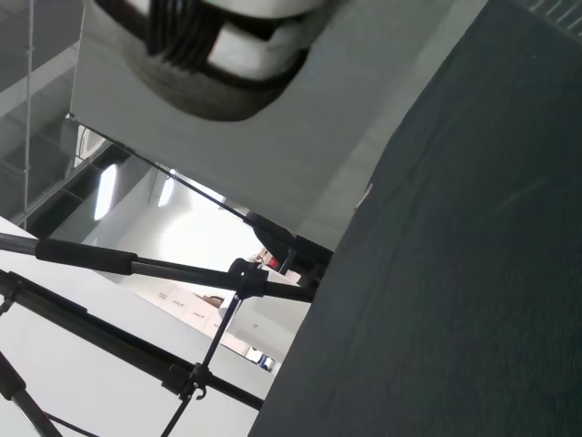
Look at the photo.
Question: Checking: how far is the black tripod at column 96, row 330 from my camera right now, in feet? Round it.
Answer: 3 feet.

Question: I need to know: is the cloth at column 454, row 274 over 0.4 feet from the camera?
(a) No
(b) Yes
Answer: b

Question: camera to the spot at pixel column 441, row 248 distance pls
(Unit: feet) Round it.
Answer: 1 foot.

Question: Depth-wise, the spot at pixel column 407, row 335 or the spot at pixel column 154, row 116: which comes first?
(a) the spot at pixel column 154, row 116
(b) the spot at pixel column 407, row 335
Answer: b

